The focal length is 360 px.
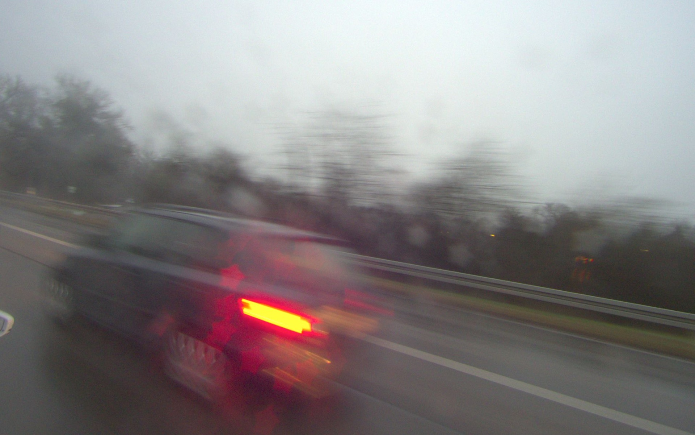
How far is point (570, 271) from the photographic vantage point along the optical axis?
1558 centimetres

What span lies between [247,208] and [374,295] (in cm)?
1000

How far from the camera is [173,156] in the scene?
1100 inches

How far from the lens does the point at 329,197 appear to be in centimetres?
2137

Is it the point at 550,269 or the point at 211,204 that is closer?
the point at 550,269

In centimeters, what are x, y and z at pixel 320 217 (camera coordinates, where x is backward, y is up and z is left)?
(-2065, 56, 165)

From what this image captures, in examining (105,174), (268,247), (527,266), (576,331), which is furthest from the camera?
(105,174)

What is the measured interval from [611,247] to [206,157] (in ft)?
84.2

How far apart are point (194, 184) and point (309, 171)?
40.2ft

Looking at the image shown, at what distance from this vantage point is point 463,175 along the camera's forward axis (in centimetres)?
2179

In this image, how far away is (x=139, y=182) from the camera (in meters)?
33.0

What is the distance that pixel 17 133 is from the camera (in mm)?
45582

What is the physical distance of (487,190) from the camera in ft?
72.1

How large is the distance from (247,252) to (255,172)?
80.0 ft

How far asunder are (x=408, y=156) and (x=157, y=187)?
22.7 metres

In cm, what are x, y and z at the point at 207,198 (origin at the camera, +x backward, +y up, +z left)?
(-2550, 194, 1012)

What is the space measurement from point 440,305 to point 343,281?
7011mm

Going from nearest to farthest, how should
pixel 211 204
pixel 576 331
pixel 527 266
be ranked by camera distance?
pixel 576 331
pixel 527 266
pixel 211 204

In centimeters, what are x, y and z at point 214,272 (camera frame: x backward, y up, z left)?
(-274, -33, 103)

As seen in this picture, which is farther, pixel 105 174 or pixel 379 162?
pixel 105 174

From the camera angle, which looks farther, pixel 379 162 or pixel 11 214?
pixel 11 214

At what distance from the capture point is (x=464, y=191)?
62.8 ft

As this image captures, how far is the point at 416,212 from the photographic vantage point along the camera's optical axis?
19480mm
